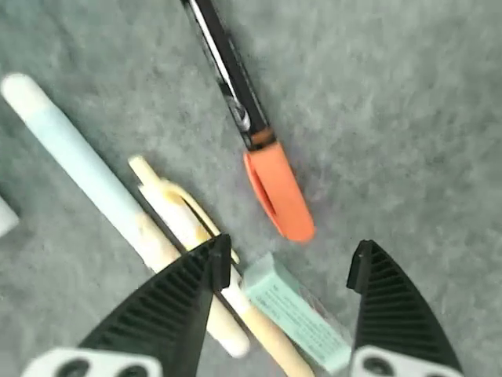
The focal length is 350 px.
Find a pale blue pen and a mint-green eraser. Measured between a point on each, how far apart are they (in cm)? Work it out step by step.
Pale blue pen: at (87, 168), depth ~ 12.4 cm
Mint-green eraser: at (294, 315), depth ~ 14.2 cm
Offset across the image ~ 9.4 cm
Depth offset = 14.2 - 12.4 = 1.8 cm
Distance = sqrt(offset across the image**2 + depth offset**2) = sqrt(9.4**2 + 1.8**2) = 9.6 cm
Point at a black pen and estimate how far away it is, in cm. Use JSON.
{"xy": [247, 126], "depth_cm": 12.1}
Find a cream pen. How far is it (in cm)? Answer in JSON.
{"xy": [184, 228], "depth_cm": 13.2}
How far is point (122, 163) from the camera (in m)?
0.134
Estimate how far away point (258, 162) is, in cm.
12.5
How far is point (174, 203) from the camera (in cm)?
13.0
